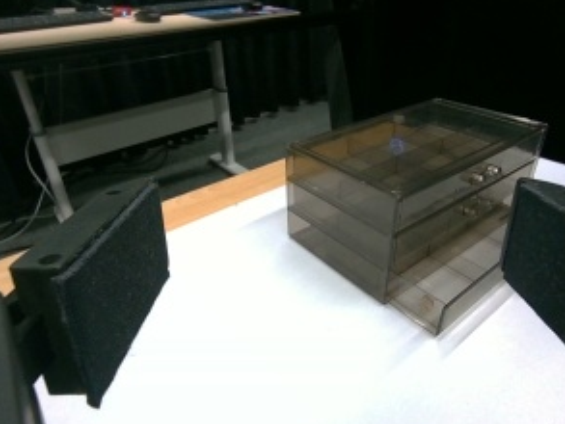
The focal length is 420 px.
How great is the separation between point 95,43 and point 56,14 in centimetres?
51.0

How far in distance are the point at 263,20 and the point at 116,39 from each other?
0.448 metres

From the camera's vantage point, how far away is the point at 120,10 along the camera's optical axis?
1.448 m

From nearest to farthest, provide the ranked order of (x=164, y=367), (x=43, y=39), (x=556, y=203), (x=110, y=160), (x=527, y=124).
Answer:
(x=556, y=203)
(x=164, y=367)
(x=527, y=124)
(x=43, y=39)
(x=110, y=160)

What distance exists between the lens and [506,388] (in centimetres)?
27.2

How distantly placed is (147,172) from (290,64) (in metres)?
1.107

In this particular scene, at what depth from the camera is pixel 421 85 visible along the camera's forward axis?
45.68 inches

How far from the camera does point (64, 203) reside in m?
1.612

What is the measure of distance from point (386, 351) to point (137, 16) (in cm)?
135.6

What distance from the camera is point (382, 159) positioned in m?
0.416

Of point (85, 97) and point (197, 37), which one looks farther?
point (85, 97)

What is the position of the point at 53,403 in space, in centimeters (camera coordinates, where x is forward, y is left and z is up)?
(28.3, 15.3, -12.8)

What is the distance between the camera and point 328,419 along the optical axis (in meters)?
0.261

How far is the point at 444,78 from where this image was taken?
1.074 m

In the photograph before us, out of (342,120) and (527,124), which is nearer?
(527,124)

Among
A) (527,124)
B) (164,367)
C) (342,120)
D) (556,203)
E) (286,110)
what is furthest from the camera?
(286,110)

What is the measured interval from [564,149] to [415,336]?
0.752 meters

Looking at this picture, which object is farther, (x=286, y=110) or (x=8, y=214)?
(x=286, y=110)

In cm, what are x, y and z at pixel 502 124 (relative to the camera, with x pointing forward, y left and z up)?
(42.6, -23.1, 9.2)

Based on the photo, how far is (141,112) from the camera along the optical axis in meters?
1.698

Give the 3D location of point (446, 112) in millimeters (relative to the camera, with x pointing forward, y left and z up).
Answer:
(472, -189, 114)

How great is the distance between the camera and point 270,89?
2.509m
